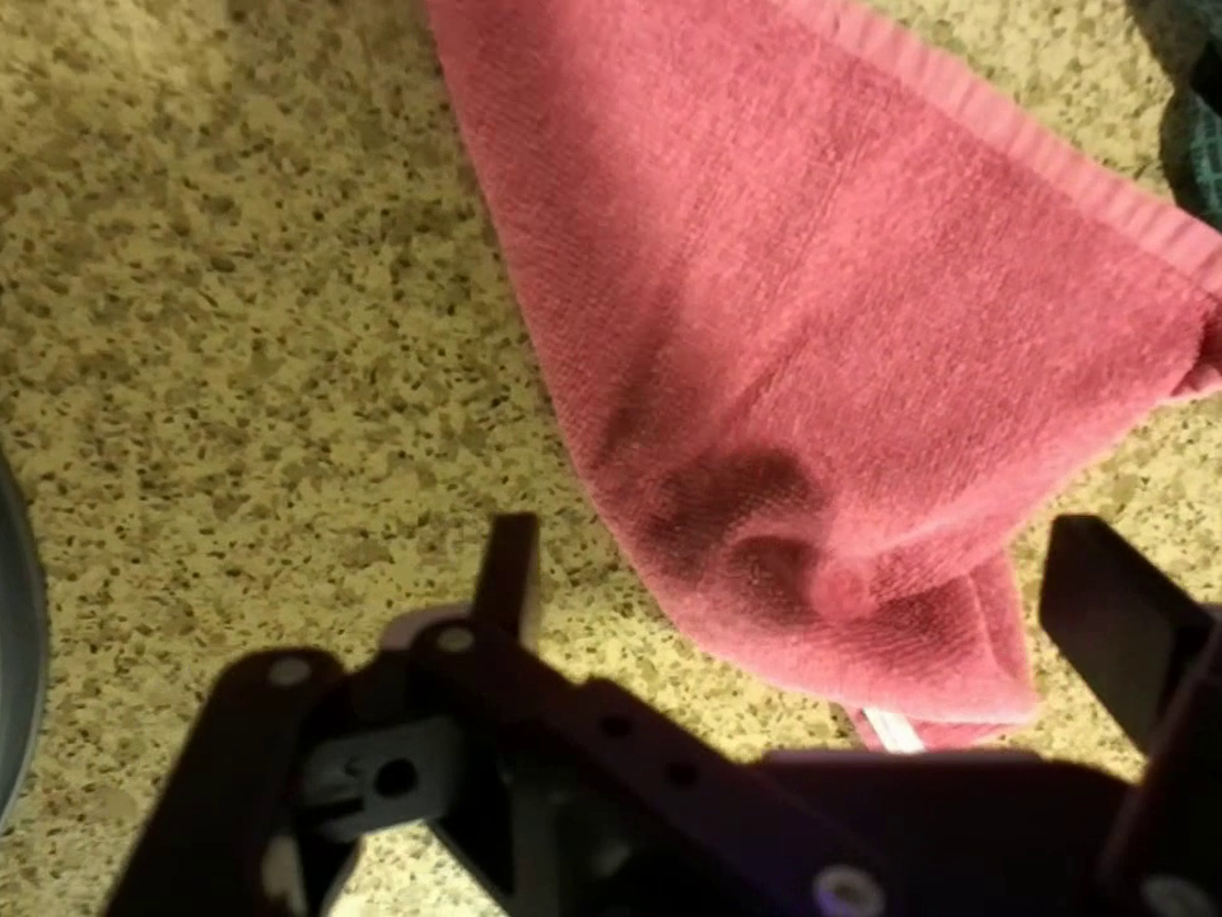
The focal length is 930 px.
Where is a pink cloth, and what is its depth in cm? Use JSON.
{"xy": [870, 307], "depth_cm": 25.3}
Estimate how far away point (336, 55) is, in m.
0.225
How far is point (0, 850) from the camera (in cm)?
25.6
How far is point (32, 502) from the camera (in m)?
0.236
